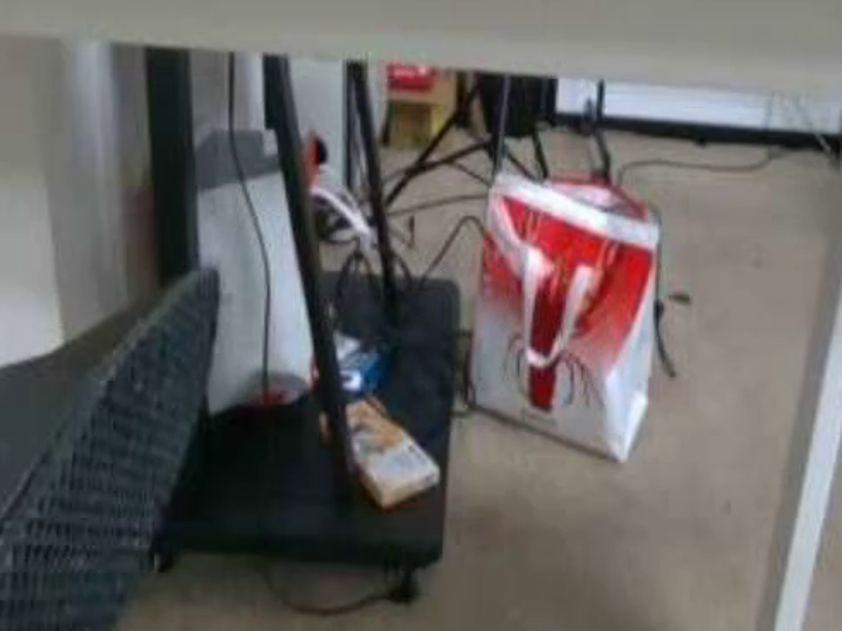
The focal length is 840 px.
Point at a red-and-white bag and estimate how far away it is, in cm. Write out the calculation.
Location: (566, 276)
Opposite edges: (477, 306), (653, 326)
Span in the image = sqrt((653 - 477)**2 + (326 - 306)**2) = 177 px
Actual span ~ 29.3 cm
Distance from the camera = focal length * actual span / span in the image = 840 * 29.3 / 177 = 139.1 cm
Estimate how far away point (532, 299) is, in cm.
135.8
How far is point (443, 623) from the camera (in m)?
1.071
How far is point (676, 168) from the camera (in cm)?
276.7
